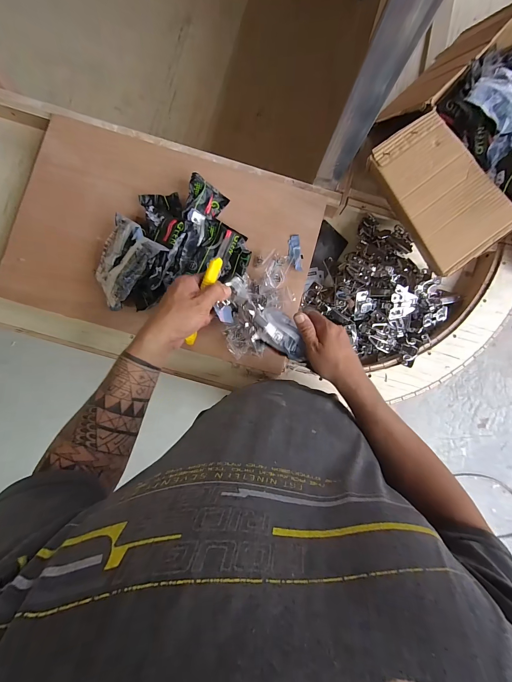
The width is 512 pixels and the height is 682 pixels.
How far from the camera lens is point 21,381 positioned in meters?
1.471

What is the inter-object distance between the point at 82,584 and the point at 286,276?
0.502 m

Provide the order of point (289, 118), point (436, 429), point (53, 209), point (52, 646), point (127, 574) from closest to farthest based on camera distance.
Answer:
1. point (52, 646)
2. point (127, 574)
3. point (53, 209)
4. point (289, 118)
5. point (436, 429)

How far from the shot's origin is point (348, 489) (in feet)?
0.843

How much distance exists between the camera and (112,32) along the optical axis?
1410 millimetres

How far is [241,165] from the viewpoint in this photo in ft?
1.870

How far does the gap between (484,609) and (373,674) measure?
10.2cm

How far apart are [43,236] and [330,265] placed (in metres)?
0.551

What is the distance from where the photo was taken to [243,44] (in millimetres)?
1259

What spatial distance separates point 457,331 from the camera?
58.3 centimetres

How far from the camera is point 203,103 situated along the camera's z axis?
1340 millimetres

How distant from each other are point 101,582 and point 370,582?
158mm

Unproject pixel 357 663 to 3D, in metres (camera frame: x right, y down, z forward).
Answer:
(0.050, 0.160, 0.138)

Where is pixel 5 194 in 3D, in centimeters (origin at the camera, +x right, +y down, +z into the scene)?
(-54.4, -31.7, 60.5)

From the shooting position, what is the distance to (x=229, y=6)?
1.323 meters

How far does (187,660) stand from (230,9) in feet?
6.918

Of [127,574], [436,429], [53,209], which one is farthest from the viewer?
[436,429]

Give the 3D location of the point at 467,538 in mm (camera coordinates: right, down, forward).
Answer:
(226, 212, 299)

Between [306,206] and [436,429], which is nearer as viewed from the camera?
[306,206]

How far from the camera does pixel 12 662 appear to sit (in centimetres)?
12.5

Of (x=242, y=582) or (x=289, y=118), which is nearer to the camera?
(x=242, y=582)

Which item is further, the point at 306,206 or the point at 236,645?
the point at 306,206

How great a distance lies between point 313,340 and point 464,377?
1.442 m
